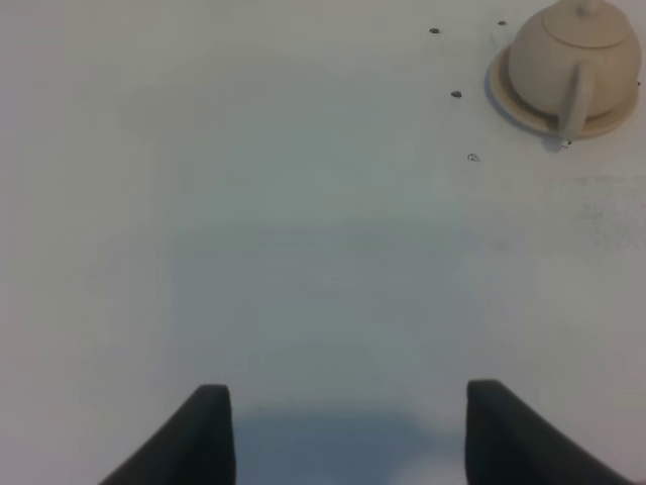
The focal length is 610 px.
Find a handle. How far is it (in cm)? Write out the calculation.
Location: (575, 108)
Edges: (566, 140), (589, 62)
Size in the image = sqrt((589 - 566)**2 + (140 - 62)**2) = 81 px
Physical size ~ 5.6 cm
Distance = focal length * physical size / size in the image = 610 * 5.6 / 81 = 42.2 cm
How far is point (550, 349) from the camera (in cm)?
35.1
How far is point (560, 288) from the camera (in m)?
0.372
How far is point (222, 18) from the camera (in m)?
0.520
